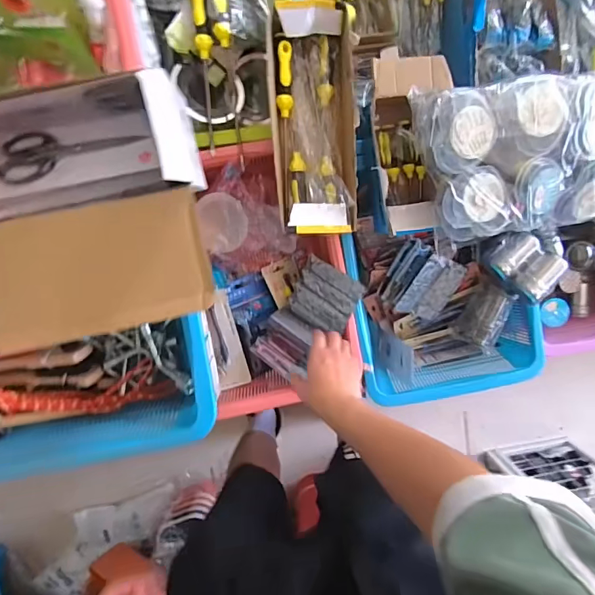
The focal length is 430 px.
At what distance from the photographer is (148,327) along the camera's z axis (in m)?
0.585

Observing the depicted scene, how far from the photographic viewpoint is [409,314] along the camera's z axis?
775mm

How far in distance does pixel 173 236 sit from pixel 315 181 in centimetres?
29.8

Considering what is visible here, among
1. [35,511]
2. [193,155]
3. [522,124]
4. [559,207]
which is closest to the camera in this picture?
[193,155]

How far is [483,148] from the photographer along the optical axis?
22.05 inches

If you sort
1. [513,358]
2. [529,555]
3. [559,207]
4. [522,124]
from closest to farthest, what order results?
1. [529,555]
2. [522,124]
3. [559,207]
4. [513,358]

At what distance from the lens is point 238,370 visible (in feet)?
2.521

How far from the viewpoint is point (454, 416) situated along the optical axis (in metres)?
1.306

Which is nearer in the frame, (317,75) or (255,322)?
(317,75)

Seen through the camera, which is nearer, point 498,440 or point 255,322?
point 255,322

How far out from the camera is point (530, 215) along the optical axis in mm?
580

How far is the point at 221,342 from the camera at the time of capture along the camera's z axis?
0.760 metres

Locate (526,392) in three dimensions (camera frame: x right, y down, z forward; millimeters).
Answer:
(757, 313, 1360)

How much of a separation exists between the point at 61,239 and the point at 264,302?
0.404 meters

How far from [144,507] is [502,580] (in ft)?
4.082

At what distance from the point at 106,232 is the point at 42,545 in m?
1.268

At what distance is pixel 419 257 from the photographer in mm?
696

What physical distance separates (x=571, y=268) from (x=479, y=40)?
41.8 centimetres

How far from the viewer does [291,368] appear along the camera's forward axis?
2.425ft

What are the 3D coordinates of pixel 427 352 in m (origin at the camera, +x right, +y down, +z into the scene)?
(0.250, 0.105, 0.797)

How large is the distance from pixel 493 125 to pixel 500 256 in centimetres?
21.4

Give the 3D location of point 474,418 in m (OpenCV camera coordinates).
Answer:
(0.570, 0.388, 1.333)

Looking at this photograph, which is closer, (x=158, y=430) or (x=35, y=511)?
(x=158, y=430)
